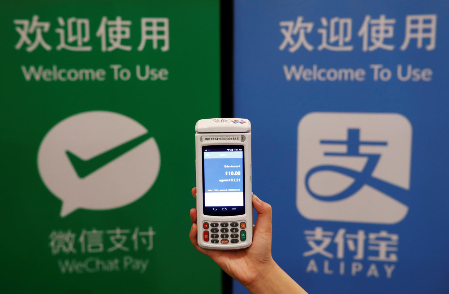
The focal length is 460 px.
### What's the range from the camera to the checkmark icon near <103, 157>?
about 102.8 cm

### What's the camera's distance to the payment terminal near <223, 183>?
about 80.6 cm

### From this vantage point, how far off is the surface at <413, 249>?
about 101.5 cm

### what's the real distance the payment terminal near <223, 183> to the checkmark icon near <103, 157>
about 35.0 cm

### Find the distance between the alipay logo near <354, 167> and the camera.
about 100.8 cm

